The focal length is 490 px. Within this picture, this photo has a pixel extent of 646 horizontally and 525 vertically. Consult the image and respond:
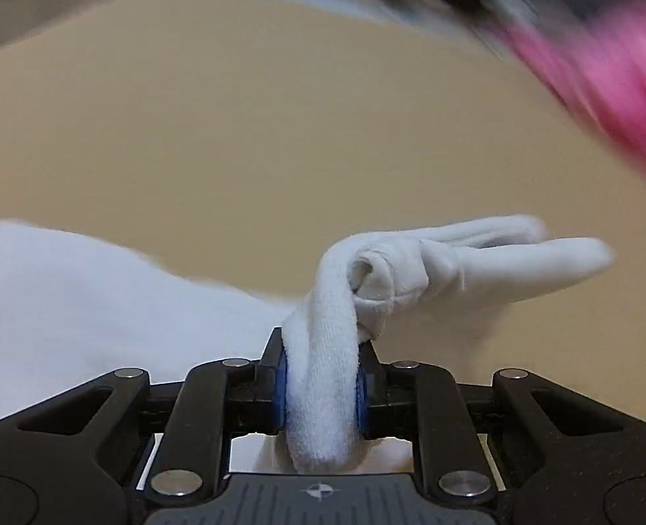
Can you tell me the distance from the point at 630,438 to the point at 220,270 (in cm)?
33.9

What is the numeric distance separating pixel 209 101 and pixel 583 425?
62.7 cm

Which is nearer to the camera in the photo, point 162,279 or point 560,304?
point 162,279

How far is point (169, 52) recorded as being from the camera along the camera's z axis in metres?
0.750

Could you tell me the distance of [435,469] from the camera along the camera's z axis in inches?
2.49

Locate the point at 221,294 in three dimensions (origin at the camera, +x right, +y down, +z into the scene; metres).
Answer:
(-0.069, 0.022, 0.331)

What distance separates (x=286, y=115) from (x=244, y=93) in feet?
0.267

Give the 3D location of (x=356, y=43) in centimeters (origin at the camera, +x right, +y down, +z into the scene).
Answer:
(7.4, -48.1, 100.3)

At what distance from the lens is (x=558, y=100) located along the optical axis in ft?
3.377

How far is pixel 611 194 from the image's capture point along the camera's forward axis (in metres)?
0.668

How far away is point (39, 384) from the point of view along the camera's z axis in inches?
9.29

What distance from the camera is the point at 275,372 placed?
0.106 m

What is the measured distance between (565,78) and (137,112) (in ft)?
3.230

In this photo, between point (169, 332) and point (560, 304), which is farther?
point (560, 304)

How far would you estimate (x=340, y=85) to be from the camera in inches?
29.98

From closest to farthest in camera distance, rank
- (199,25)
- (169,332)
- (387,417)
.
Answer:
(387,417)
(169,332)
(199,25)

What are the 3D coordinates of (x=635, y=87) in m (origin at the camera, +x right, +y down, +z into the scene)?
(0.679, -0.366, 0.854)

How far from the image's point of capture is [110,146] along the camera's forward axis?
1.594 feet

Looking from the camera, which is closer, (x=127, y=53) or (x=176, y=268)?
(x=176, y=268)

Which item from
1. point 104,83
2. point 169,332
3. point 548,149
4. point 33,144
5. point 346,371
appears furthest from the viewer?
point 548,149

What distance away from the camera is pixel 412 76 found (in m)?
0.892

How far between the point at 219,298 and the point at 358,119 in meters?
0.417

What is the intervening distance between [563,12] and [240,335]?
6.640 feet
